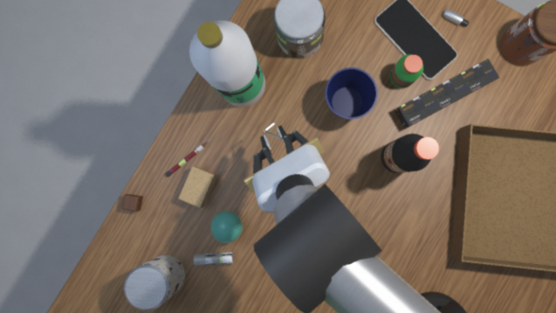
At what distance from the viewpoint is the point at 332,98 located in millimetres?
887

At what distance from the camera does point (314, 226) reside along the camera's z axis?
1.530 ft

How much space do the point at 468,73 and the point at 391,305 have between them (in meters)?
0.535

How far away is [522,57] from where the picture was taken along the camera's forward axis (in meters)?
0.833

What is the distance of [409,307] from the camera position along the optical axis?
457mm

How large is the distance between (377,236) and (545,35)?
0.440 m

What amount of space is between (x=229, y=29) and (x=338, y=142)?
33.8 centimetres

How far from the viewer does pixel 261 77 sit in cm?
83.0

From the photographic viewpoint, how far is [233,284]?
89.2cm

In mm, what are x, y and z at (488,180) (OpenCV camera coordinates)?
(387, 44, 870)

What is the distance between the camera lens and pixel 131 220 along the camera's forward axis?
910 millimetres

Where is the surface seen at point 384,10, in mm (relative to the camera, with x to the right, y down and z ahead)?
(202, -276, 893)

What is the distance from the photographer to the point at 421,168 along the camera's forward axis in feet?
2.422

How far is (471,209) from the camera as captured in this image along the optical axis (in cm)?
86.9

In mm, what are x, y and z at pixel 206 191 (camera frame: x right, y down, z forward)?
(-128, 61, 868)

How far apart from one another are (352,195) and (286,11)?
1.147 feet
